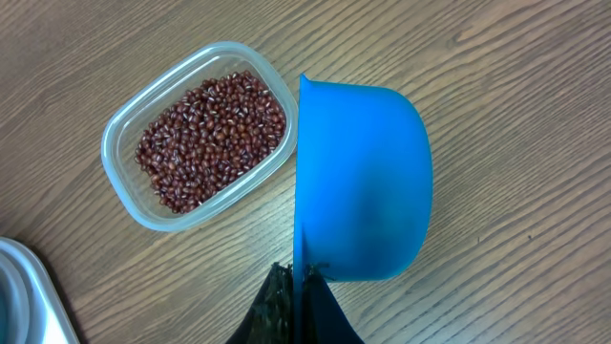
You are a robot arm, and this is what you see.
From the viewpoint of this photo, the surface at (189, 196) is 11 inches away.
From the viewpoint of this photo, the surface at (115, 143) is 10 inches away.
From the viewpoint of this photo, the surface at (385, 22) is 12 inches away.
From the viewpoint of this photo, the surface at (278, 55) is 13 inches away.
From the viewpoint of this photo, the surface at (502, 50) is 12 inches away.
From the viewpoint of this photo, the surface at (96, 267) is 13 inches away.
